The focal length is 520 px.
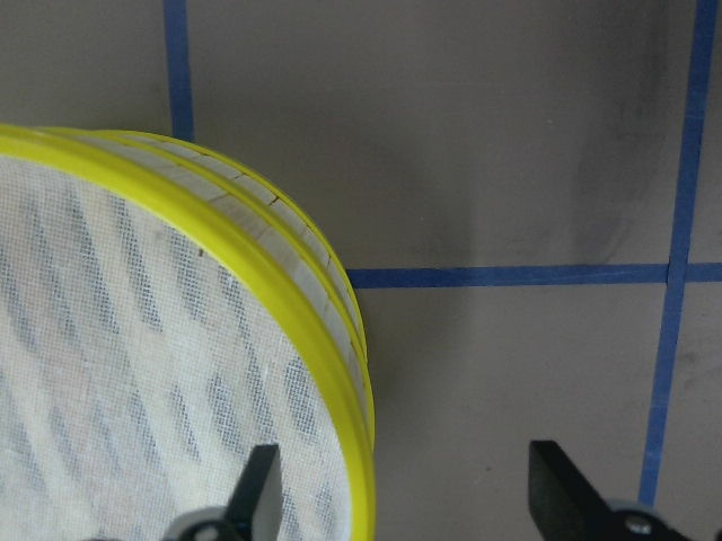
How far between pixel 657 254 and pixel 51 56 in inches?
11.76

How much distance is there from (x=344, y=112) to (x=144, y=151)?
10.6 cm

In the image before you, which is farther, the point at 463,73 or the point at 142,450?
the point at 463,73

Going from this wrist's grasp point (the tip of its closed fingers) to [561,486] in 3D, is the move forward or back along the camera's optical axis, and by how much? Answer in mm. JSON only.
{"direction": "back", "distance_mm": 36}

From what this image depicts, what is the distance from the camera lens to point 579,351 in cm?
27.0

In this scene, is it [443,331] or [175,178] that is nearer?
[175,178]

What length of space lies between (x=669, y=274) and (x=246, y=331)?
0.212 meters

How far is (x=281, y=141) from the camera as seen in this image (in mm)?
243

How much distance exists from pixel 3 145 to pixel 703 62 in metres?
0.280

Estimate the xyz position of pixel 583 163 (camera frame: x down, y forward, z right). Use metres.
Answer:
(-0.051, 0.249, 0.105)

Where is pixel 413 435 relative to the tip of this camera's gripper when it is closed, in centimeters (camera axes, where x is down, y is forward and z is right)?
(3.0, 11.9, 1.5)

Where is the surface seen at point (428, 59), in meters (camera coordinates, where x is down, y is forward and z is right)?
(-0.095, 0.237, 0.029)

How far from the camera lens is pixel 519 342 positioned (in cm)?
26.8

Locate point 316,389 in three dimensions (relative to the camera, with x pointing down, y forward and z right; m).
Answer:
(0.040, 0.178, -0.016)

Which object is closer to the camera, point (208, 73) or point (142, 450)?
point (142, 450)

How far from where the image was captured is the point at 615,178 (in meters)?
0.251

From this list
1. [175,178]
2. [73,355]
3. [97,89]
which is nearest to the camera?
[175,178]

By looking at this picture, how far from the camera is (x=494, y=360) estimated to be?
0.270 metres

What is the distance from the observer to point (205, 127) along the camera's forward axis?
9.48 inches

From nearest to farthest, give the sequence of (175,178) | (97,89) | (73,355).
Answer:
(175,178)
(73,355)
(97,89)

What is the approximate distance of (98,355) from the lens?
6.94 inches

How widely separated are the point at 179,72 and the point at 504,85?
0.147 metres

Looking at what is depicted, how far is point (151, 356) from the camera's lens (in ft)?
0.580

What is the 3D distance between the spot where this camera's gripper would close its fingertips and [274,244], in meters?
0.077

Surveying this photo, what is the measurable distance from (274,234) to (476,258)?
12.3 cm

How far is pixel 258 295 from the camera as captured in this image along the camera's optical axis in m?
0.145

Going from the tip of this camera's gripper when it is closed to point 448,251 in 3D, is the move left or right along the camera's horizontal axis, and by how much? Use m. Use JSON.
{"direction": "right", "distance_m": 0.030}
